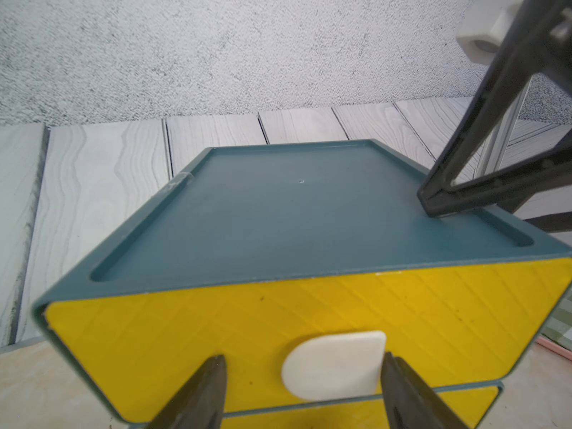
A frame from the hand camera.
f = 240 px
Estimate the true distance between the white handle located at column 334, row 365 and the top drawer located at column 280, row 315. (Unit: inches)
roughly 1.2 in
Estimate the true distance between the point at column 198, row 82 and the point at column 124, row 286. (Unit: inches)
roughly 12.9 in
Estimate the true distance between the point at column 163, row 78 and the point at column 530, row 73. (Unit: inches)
roughly 14.3 in
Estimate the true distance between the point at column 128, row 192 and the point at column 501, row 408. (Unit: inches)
roughly 19.7 in
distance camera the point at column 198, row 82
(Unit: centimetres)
It's about 33.8 cm away.
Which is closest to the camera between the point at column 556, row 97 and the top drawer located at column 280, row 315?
The top drawer located at column 280, row 315 is in front.
